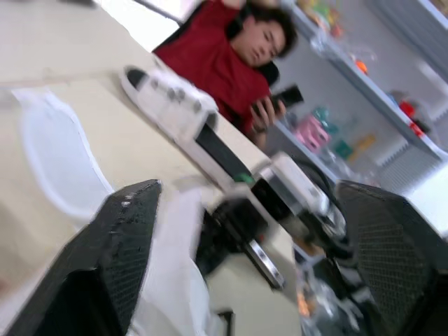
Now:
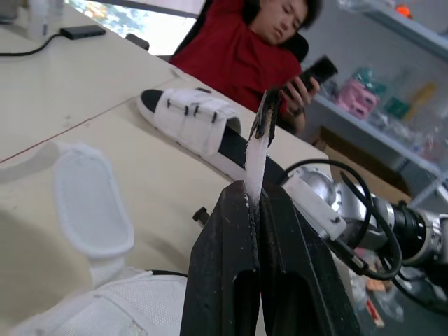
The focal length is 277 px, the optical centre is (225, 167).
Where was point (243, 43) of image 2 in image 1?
[223, 56]
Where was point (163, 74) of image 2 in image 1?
[145, 60]
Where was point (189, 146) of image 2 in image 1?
[166, 130]
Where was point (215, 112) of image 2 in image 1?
[199, 102]
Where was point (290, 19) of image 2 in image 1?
[269, 46]
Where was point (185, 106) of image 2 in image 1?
[172, 90]
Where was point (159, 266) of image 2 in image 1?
hidden
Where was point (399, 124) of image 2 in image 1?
[343, 163]
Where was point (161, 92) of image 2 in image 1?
[143, 74]
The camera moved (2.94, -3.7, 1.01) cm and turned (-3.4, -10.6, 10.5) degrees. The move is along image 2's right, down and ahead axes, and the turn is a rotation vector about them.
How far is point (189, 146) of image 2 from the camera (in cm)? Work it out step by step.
Same point in image 1: (166, 130)
Lens distortion: small
Without the rotation = (166, 130) rotated by (3.4, 10.6, -10.5) degrees = (210, 121)
Parallax in y = 121 - 146 = -25 px
Pixels from centre = 121 - 167 = -46 px
Depth = (focal length · move down - pixels from centre · move ahead) / parallax = (277 · (-3.7) - (-46) · 1.01) / (-25) = (-1024.9 - (-46.46)) / (-25) = -978.44 / (-25) = 39.1 cm
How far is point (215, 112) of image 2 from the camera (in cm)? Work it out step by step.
Same point in image 1: (199, 102)
Lens distortion: small
Without the rotation = (199, 102) rotated by (3.4, 10.6, -10.5) degrees = (237, 86)
Parallax in y = 86 - 112 = -26 px
Pixels from centre = 86 - 167 = -81 px
Depth = (focal length · move down - pixels from centre · move ahead) / parallax = (277 · (-3.7) - (-81) · 1.01) / (-26) = (-1024.9 - (-81.81)) / (-26) = -943.09 / (-26) = 36.3 cm
